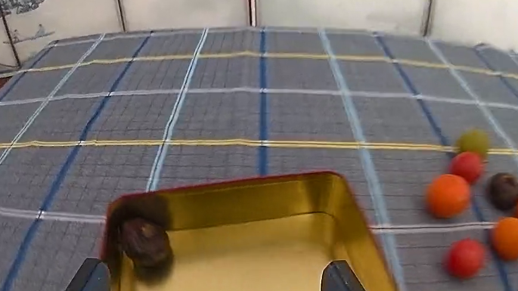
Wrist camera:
**Pushed sideways the short way to the frame's border, which border does the dark wrinkled fruit seen at x=144, y=241 hit, left or right?
a: left
b: right**
a

**If this photo were flipped top to bottom, would the green fruit seen at x=475, y=141 appear to the left or right of the dark wrinkled fruit seen at x=144, y=241?
a: left
b: right**
b

**To tow the green fruit seen at x=475, y=141 further from the centre of the photo, which side of it should the rope be tied to, left or right?
a: left
b: right**
b

